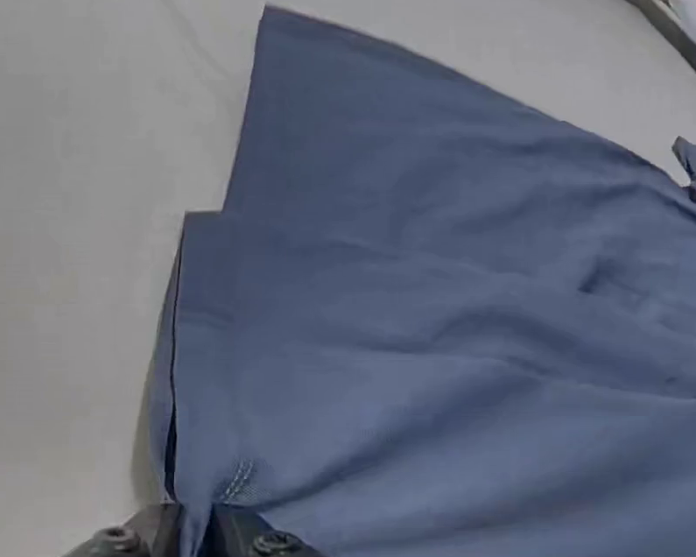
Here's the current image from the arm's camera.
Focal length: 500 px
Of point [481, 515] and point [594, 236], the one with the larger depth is point [594, 236].
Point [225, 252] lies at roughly 197 mm from the camera.
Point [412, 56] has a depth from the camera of 339 mm.
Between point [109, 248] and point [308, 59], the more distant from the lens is point [308, 59].
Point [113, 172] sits 203 mm from the camera.
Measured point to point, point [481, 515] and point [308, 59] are 267 mm apart.
